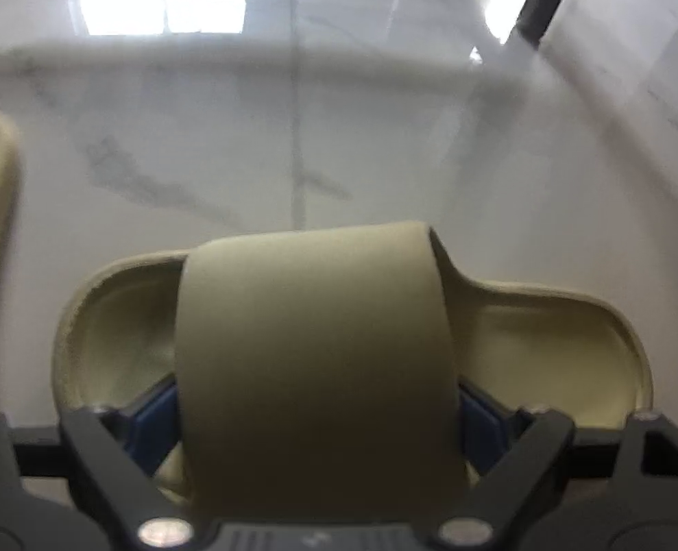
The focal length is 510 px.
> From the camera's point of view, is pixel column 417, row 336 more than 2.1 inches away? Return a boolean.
true
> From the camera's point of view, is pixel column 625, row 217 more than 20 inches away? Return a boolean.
false
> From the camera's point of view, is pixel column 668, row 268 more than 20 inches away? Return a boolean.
false
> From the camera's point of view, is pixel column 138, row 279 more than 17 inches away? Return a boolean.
false
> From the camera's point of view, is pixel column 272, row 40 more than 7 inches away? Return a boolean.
true
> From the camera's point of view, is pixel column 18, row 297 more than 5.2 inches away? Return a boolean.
true
